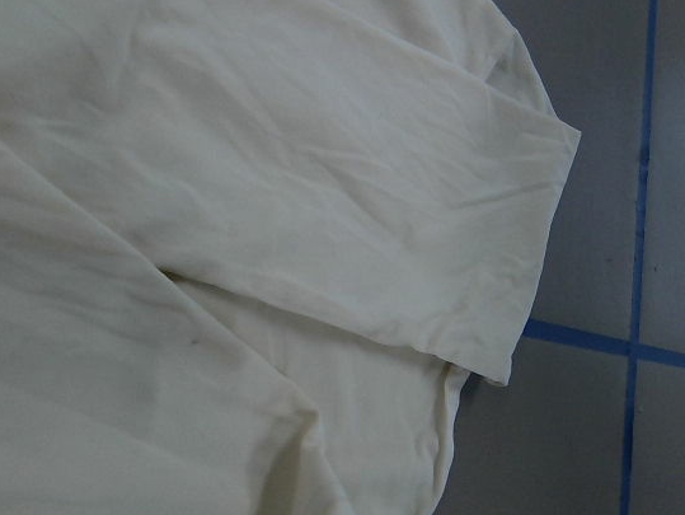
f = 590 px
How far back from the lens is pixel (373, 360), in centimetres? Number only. 25.3
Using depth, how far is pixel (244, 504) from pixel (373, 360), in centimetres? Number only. 7.6
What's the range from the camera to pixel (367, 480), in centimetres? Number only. 24.7
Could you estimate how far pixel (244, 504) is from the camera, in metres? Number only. 0.216
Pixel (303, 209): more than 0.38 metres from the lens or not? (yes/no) No.
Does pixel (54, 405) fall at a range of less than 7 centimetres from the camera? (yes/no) No.
